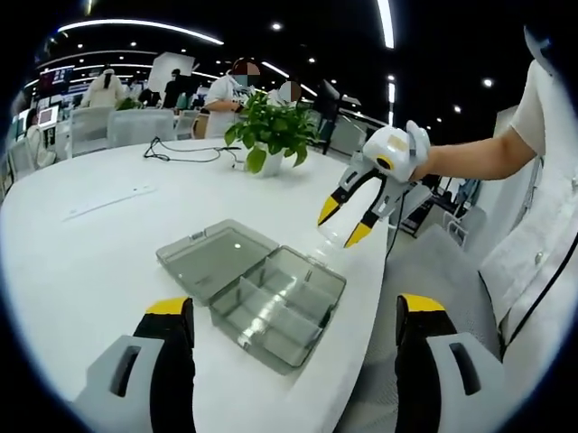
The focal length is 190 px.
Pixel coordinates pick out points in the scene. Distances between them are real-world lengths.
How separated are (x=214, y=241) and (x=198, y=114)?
3.003m

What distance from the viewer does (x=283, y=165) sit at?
96.1cm

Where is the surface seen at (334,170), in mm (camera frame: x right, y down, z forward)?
(288, -320, 1281)

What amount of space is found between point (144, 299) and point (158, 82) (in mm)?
5280

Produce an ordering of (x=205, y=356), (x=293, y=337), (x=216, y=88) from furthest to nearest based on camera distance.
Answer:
(x=216, y=88), (x=293, y=337), (x=205, y=356)

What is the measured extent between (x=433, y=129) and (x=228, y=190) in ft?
19.062

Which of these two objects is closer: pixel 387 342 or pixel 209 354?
pixel 209 354

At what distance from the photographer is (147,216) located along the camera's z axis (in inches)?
12.19

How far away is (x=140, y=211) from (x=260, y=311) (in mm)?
327

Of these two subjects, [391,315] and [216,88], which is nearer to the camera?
[391,315]

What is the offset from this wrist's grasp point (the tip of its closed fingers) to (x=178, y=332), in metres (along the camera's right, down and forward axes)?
(-0.053, -0.008, -0.056)

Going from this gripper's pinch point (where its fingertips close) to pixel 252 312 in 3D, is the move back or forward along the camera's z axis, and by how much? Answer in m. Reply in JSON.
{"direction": "forward", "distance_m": 0.108}

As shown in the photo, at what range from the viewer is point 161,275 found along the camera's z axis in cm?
21.7

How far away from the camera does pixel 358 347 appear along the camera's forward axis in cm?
20.7

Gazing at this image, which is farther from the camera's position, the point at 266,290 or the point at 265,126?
the point at 265,126

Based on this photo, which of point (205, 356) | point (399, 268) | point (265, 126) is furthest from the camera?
point (265, 126)

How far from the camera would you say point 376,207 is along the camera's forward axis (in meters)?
0.261

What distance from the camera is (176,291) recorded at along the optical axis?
20.7 cm

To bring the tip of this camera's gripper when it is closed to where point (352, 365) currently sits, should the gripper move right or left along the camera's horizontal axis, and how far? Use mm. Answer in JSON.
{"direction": "right", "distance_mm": 73}

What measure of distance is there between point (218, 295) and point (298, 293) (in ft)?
0.427

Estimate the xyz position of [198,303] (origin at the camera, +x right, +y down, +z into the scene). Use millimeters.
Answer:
(-124, 114, 207)

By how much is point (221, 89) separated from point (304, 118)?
105.1cm

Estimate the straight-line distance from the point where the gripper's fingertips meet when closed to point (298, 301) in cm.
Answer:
16.1

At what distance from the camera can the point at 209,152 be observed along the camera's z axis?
85.1cm

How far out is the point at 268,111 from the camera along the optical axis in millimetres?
618

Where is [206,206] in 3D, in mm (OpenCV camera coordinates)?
(-205, -23, 416)

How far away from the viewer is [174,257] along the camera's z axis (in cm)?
22.5
